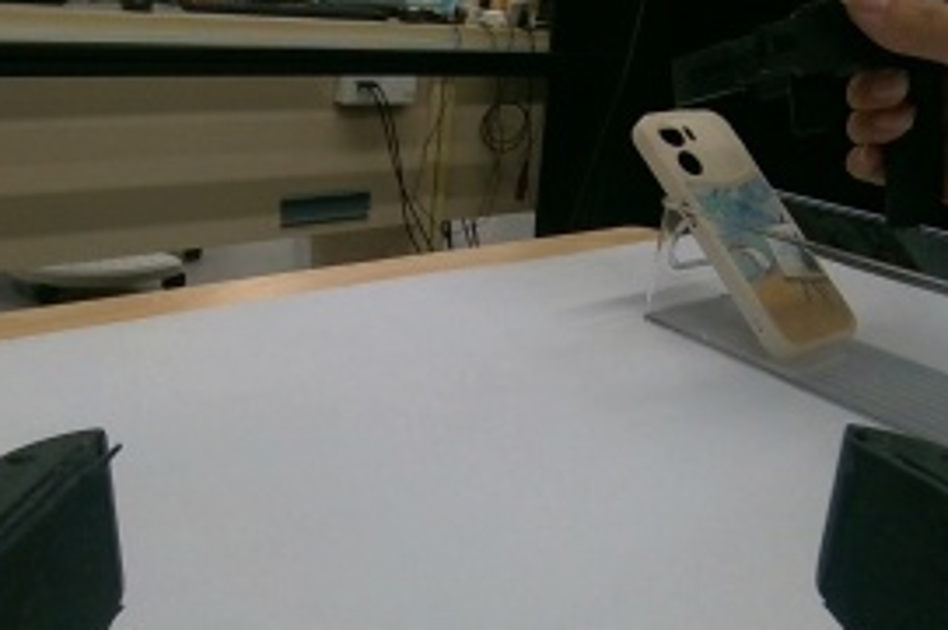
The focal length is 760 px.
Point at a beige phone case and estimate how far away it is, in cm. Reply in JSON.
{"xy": [746, 232], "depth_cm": 43.7}
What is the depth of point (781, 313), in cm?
41.6
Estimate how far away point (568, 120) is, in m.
1.49
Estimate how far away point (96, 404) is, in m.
0.34
